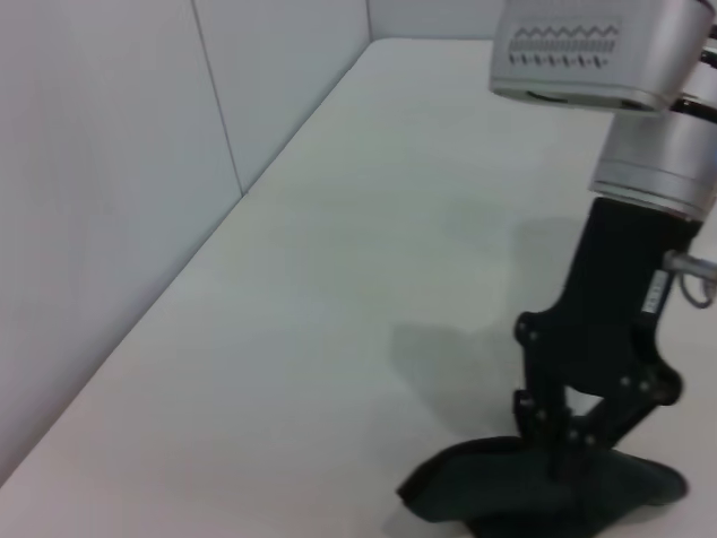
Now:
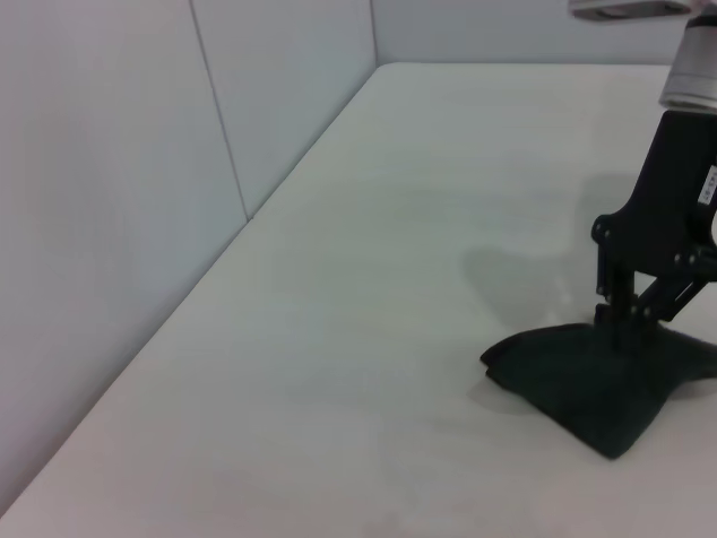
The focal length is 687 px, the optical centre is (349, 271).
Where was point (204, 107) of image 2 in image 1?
[198, 82]
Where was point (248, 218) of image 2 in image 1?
[242, 193]
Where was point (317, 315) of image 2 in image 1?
[311, 289]
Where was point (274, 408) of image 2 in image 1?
[269, 379]
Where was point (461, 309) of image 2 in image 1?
[453, 283]
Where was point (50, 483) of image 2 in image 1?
[50, 450]
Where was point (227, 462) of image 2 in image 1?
[224, 430]
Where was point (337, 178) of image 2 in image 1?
[331, 153]
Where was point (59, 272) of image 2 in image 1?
[57, 245]
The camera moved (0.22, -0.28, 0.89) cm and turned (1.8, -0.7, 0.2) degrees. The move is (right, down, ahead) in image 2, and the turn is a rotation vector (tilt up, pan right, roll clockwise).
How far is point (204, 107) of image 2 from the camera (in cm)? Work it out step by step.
Same point in image 1: (198, 82)
Lens distortion: small
Corrected for the turn = (198, 82) rotated by (-1.8, 0.7, -0.2) degrees = (207, 106)
Parallax in x = 207 - 204 = 3 px, too small to triangulate
Estimated depth ~ 58.4 cm
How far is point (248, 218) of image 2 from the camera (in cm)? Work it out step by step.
Same point in image 1: (242, 193)
Lens distortion: small
Corrected for the turn = (242, 193) rotated by (-1.8, 0.7, -0.2) degrees = (251, 215)
Parallax in x = 251 - 248 = 3 px, too small to triangulate
Estimated depth ~ 67.8 cm
